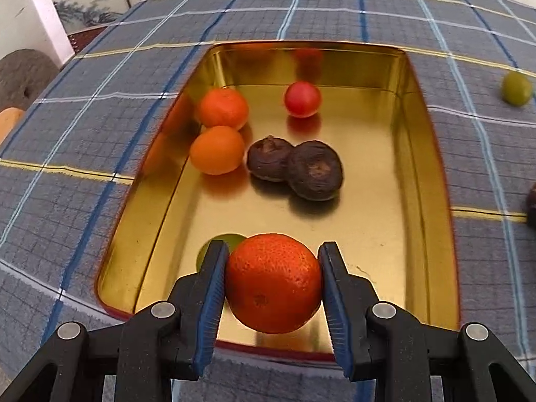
Operator: Camera stays still; the green fruit at (516, 90) moves. Right or left to be horizontally centred?
Robot: Left.
Operator: What horizontal direction, left or right, takes the red tomato at (302, 97) to the green fruit at (516, 90) in this picture?
Robot: Right.
Operator: The red tomato at (302, 97) narrower than 1 cm? (yes/no)
Robot: No.
